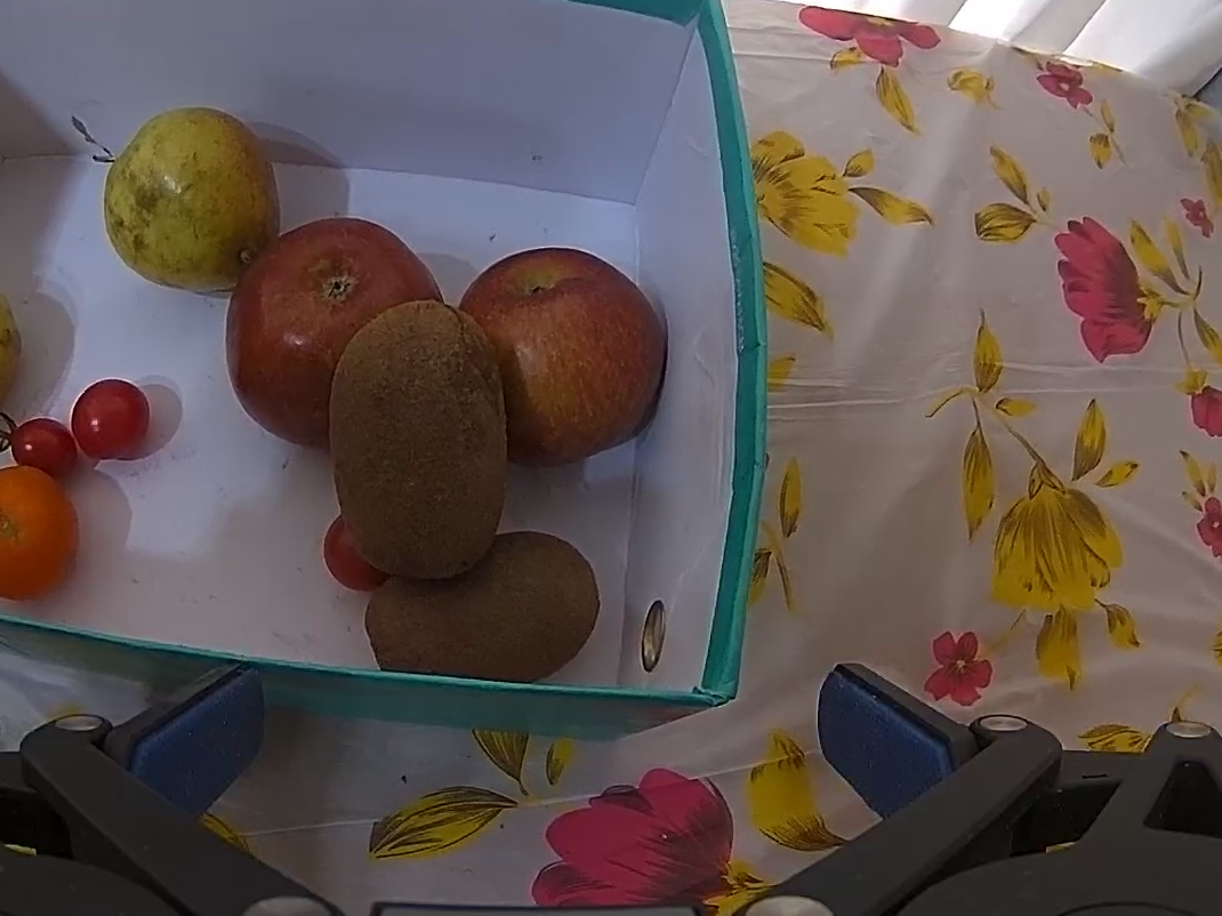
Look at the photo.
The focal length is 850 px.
### Which object would measure longer with a ruler, the cherry tomato @ <110, 423> or the kiwi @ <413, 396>?
kiwi

### the spot where the cherry tomato @ <110, 423> is: what camera-relative move (left/right, up/down, forward/back) gets the kiwi @ <413, 396> there? In centimeters, please. A rough figure will do.
left by 11; down by 0; forward by 5

### In the wrist camera image, does the small orange @ <14, 530> need to be moved right or left to be at the teal box @ <477, 103>?
right

### Which direction in the image, down or up, should the teal box @ <477, 103> be moved toward the small orange @ <14, 530>?
down

